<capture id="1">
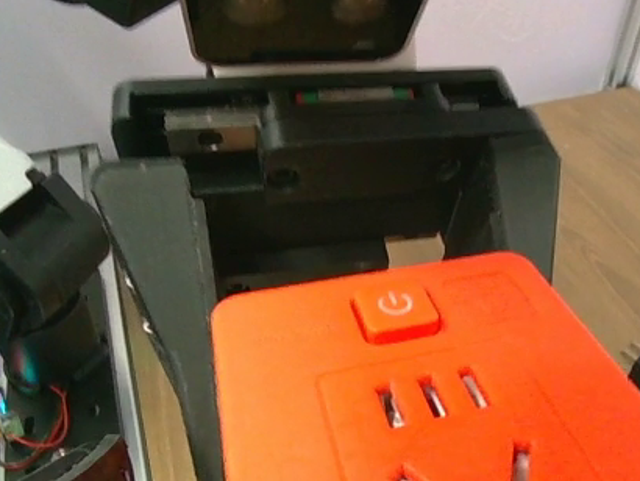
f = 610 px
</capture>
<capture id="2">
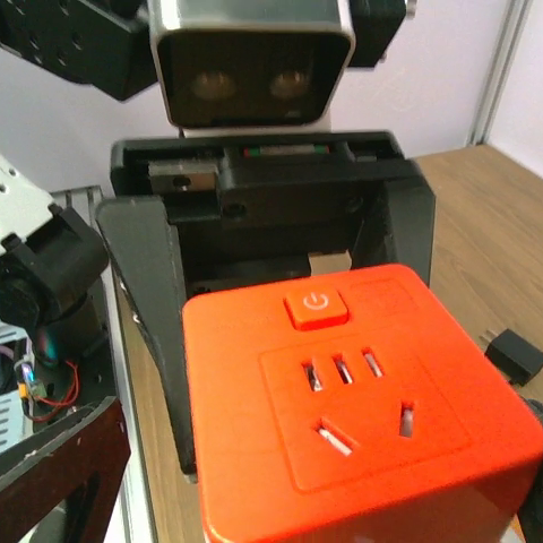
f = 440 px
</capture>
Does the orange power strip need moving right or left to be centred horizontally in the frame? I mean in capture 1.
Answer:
Left
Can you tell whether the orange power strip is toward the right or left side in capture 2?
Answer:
Right
